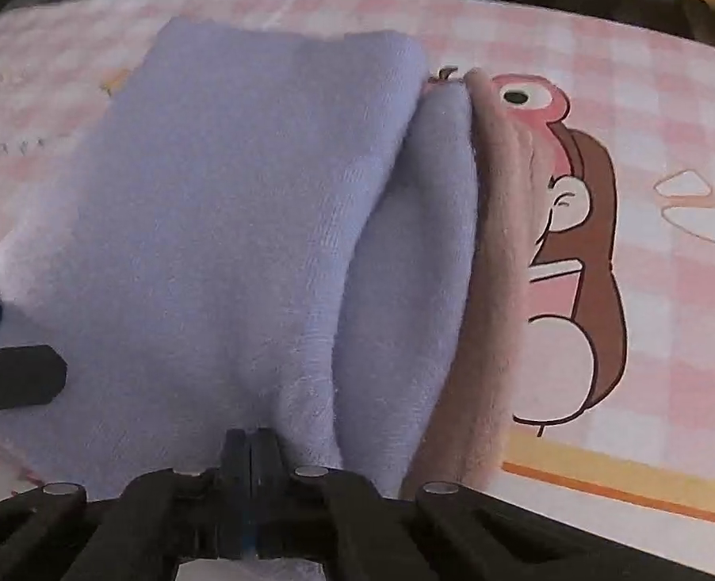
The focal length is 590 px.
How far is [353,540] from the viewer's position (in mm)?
74

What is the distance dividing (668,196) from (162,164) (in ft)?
0.72

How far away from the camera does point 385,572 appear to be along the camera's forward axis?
0.07 metres

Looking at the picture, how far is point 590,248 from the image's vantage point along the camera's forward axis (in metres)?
0.23

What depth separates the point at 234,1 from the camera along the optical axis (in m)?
0.43

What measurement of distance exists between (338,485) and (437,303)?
0.08 meters

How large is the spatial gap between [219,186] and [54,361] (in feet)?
0.25

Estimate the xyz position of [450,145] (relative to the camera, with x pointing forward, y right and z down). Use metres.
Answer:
(0.202, 0.034, -0.050)

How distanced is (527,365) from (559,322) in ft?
0.08

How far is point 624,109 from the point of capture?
289 millimetres

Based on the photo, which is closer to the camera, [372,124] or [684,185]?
[372,124]

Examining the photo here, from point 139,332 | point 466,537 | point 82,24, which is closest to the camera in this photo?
point 466,537

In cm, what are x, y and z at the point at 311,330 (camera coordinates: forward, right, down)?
(15.9, -1.2, 1.1)

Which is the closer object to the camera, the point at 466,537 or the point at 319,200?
the point at 466,537

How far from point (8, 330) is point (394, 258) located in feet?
0.45

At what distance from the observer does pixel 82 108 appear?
356 millimetres

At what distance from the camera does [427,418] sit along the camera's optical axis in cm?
15.3

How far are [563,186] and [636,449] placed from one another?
0.411ft

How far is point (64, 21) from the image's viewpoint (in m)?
0.48

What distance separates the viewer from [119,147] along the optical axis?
20.7 centimetres

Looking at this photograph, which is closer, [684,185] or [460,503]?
[460,503]

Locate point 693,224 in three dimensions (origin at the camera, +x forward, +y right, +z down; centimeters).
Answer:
(23.4, 15.3, -2.9)

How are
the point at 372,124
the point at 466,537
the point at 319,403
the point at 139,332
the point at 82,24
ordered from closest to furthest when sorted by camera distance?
the point at 466,537 → the point at 319,403 → the point at 139,332 → the point at 372,124 → the point at 82,24
